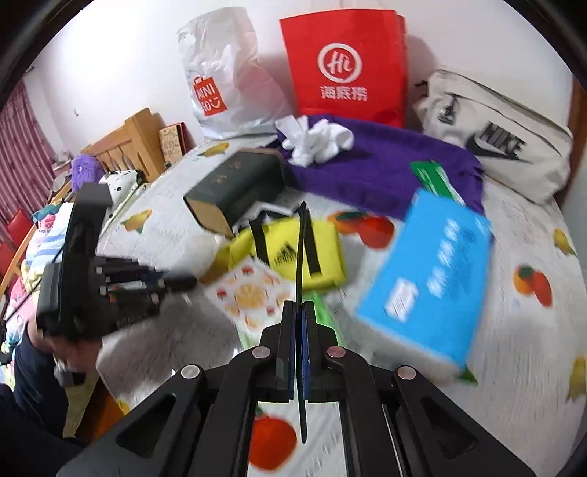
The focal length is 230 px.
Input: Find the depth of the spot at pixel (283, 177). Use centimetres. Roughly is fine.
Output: It's about 30 cm away.
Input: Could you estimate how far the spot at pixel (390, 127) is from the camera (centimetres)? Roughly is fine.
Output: 35 cm from the camera.
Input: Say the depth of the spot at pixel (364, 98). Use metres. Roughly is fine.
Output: It's roughly 0.35 m from the lens.
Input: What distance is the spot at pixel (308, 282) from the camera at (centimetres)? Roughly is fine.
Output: It's about 20 cm away.
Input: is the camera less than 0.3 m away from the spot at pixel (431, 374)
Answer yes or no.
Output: Yes.
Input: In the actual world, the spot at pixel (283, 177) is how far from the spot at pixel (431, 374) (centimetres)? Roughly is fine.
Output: It's about 29 cm.
